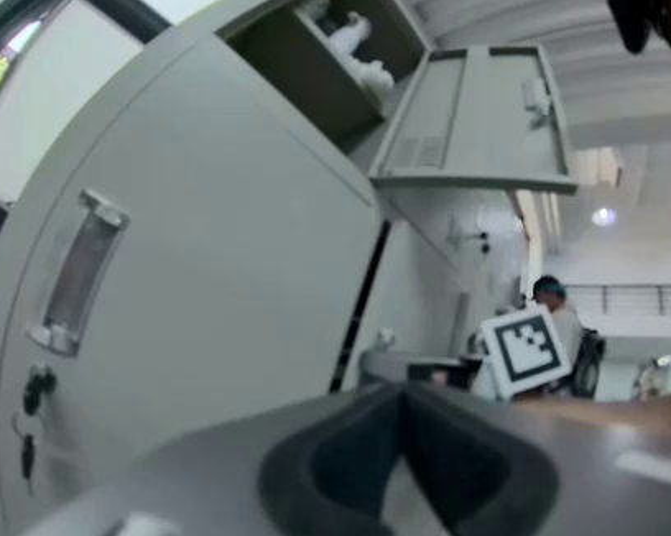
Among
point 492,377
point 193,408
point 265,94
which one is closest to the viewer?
point 492,377

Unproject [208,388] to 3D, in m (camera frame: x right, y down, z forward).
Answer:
(-0.111, 0.101, 0.198)

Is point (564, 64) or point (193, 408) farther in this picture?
point (564, 64)

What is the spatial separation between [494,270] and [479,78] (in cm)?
54.8

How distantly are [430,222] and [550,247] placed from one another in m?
7.323

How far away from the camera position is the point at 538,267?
473.6 centimetres

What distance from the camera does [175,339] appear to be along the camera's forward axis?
18.5 cm

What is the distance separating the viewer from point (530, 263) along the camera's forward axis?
4.856 metres

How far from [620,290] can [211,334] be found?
7.603 m

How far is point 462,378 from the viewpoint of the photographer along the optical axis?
186 mm

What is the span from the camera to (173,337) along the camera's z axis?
185 millimetres

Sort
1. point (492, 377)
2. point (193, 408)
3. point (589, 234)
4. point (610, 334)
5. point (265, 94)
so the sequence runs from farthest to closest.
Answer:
point (589, 234), point (610, 334), point (265, 94), point (193, 408), point (492, 377)

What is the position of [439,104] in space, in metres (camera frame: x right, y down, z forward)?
(0.163, -0.280, 0.345)

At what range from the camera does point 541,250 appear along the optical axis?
5.086m

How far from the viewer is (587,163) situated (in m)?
2.927

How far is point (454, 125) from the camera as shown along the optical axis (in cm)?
29.4

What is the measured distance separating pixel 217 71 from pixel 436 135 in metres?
0.286

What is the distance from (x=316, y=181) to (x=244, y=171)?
0.259 ft

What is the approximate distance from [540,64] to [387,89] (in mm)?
301

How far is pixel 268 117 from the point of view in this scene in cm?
22.9

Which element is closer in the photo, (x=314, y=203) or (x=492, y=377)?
(x=492, y=377)

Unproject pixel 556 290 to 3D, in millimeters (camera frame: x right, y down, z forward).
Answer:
(1342, 149, 1136)

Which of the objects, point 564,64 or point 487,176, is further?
point 564,64
